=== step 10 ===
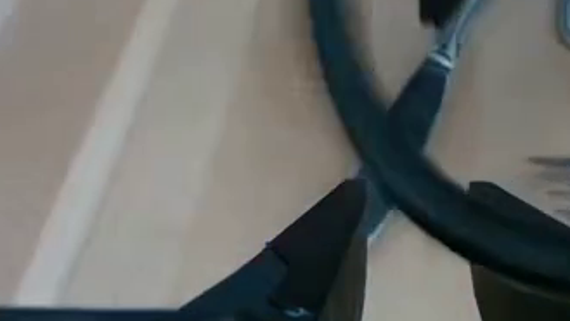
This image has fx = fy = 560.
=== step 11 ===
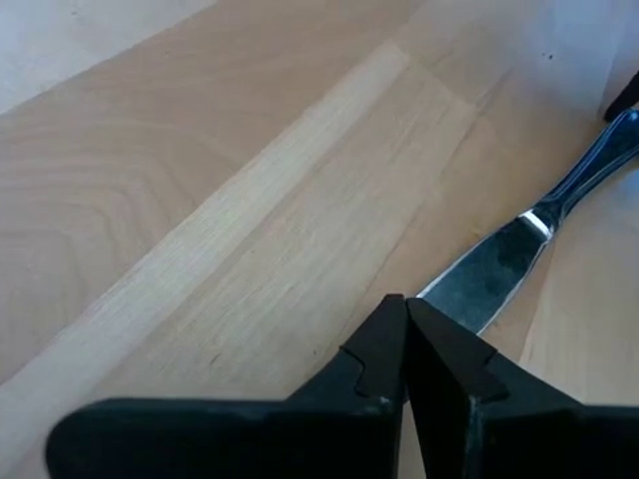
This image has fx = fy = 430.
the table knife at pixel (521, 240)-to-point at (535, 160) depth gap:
1.0 inches
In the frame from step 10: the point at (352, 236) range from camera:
3.3 inches
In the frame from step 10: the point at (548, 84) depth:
8.9 inches
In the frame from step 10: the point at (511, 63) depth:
9.0 inches
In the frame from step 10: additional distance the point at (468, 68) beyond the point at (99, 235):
1.4 inches
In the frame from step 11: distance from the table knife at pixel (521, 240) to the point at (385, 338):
3.3 inches
